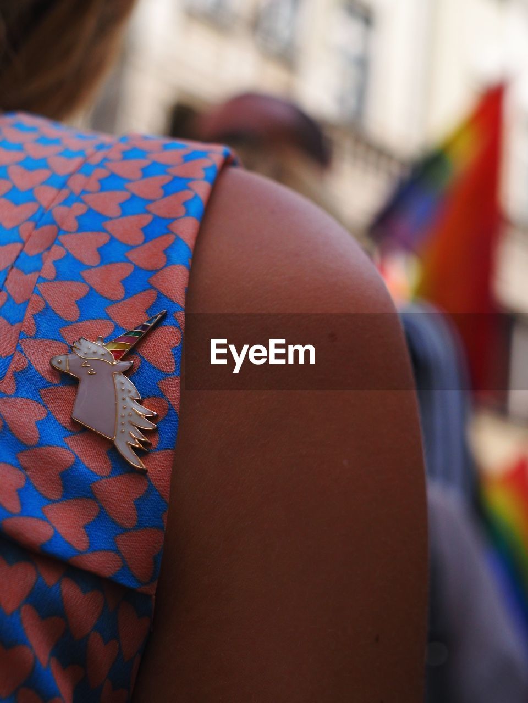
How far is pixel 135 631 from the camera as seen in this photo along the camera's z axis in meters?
0.49

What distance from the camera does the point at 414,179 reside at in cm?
375

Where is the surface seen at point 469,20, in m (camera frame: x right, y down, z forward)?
(2.89, -4.65, 9.78)

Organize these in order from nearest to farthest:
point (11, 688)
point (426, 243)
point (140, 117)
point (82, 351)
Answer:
point (11, 688)
point (82, 351)
point (426, 243)
point (140, 117)

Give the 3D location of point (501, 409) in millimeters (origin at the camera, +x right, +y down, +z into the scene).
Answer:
(2888, 711, 8461)

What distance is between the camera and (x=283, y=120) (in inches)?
100

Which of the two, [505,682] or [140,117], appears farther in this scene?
[140,117]

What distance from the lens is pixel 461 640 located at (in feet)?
5.06

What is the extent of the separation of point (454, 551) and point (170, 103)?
20.9 feet

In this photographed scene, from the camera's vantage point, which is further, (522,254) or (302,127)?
(522,254)

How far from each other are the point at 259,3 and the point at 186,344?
8336 mm

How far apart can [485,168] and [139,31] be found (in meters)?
4.91

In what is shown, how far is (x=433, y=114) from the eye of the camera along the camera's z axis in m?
9.28

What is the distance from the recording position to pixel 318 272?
60 centimetres

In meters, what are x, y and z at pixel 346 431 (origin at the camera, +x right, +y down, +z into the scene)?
(0.07, 0.07, 0.57)

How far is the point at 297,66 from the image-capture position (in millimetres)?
8148

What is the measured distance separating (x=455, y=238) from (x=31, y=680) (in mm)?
2846

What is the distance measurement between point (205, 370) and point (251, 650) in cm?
21

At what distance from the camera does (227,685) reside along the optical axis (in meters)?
0.51

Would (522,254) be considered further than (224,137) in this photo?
Yes

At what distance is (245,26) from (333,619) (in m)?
8.11

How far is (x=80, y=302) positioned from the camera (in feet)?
1.78

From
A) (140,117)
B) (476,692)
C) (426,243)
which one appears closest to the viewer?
(476,692)
